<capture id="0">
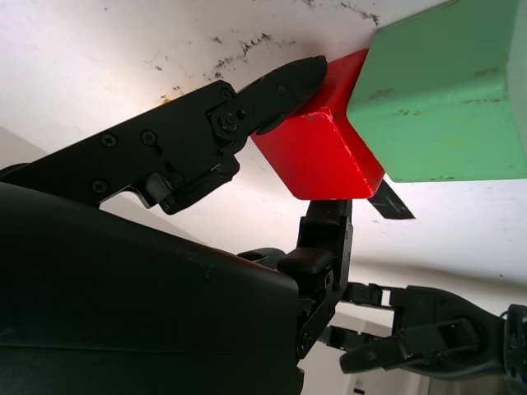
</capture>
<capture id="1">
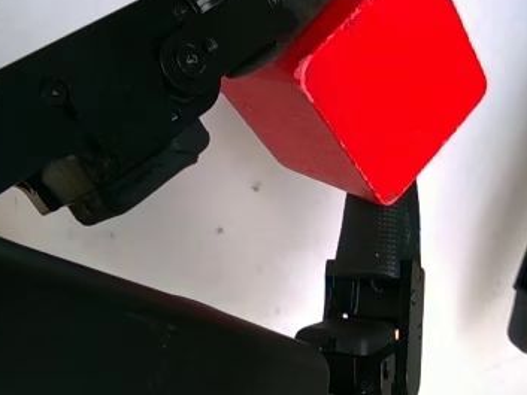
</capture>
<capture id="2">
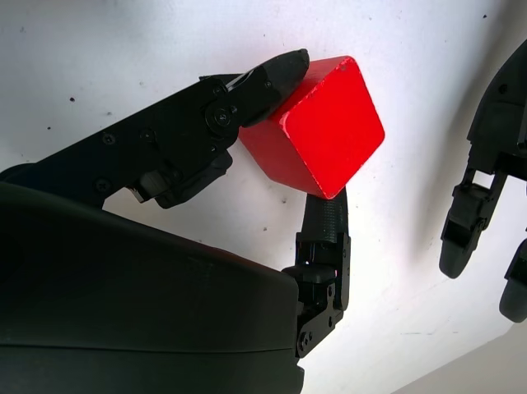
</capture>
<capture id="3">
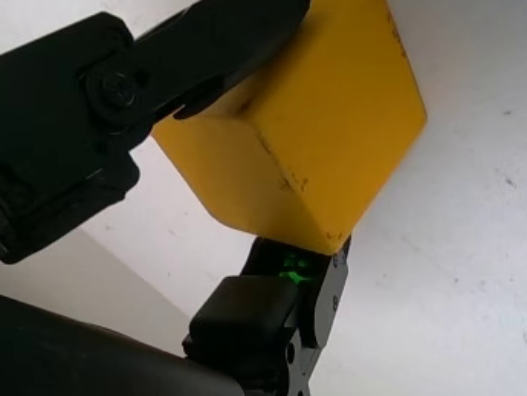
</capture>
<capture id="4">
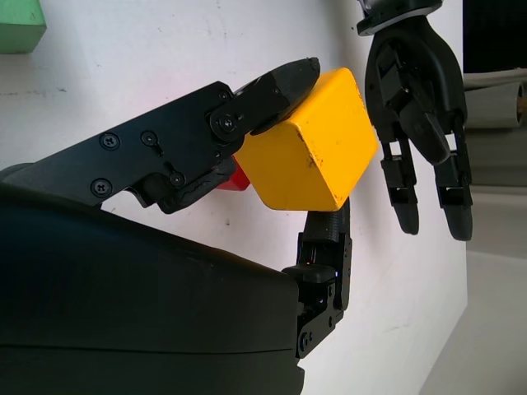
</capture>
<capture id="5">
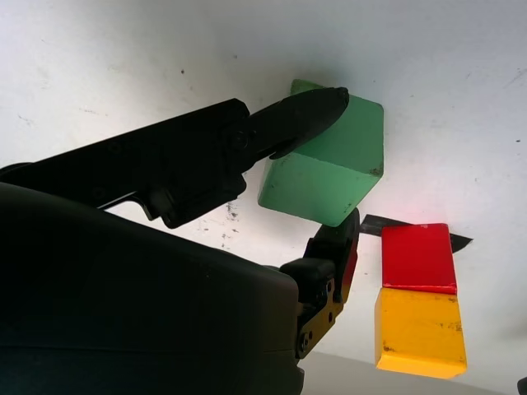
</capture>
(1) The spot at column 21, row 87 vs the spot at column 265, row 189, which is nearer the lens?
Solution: That's the spot at column 265, row 189.
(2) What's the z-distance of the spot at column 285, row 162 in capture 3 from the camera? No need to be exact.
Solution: Estimated at 0.13 m.
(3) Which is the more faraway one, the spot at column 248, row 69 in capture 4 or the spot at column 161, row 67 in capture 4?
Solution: The spot at column 248, row 69 in capture 4, by depth.
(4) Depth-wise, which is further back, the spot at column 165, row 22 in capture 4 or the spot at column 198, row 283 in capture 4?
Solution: The spot at column 165, row 22 in capture 4, it's more distant.
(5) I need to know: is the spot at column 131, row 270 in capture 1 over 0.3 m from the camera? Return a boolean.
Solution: False
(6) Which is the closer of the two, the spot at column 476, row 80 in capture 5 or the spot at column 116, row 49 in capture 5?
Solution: The spot at column 476, row 80 in capture 5 is closer.
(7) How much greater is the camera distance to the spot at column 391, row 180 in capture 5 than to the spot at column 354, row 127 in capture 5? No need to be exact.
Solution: Estimated 0.06 m.
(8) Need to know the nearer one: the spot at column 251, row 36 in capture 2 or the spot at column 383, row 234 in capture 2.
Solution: That's the spot at column 251, row 36 in capture 2.
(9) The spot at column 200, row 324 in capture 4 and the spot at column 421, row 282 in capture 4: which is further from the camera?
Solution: The spot at column 421, row 282 in capture 4 lies farther out.
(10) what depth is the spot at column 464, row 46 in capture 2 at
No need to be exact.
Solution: I'd estimate 0.22 m.
